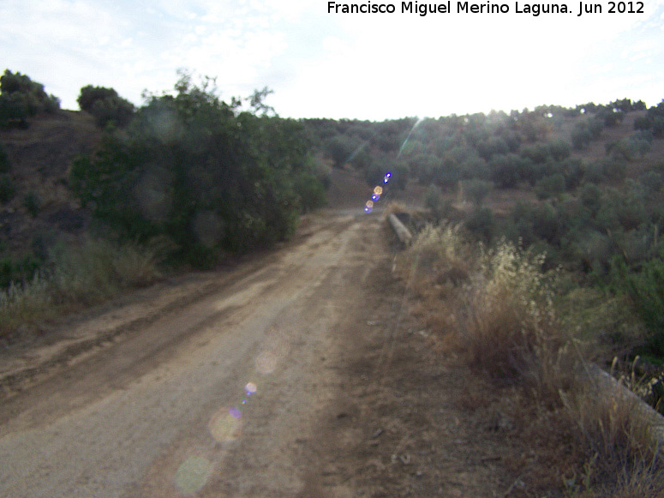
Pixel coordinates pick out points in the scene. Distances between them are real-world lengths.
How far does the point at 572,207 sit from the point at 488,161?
20.3 meters

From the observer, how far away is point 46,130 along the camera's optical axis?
4745 centimetres

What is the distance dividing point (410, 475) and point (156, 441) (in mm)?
2081

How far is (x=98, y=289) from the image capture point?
960 centimetres

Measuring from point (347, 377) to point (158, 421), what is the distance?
2.00m

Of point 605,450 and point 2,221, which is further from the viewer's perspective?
point 2,221

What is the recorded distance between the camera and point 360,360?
5.98m

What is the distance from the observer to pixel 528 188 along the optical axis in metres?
33.8

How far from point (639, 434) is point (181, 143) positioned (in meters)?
13.0

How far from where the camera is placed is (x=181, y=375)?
5540mm

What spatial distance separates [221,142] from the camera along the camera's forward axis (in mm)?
14599

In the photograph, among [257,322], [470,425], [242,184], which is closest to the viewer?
[470,425]

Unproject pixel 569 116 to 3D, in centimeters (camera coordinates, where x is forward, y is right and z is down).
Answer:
(3083, 1473, -824)

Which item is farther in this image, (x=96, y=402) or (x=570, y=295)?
(x=570, y=295)

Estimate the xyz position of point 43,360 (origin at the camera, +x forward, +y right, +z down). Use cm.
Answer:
(618, -361, 139)

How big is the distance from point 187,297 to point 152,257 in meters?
3.08

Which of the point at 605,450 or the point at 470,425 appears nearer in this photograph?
the point at 605,450

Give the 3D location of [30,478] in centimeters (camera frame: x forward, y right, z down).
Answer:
(355, -217, 165)

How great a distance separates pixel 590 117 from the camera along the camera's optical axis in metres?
22.8

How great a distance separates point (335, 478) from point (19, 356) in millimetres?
4964

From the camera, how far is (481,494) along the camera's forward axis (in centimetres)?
324

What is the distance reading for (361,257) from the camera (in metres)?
14.7

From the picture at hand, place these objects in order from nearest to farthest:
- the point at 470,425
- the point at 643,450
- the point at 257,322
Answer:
the point at 643,450 < the point at 470,425 < the point at 257,322
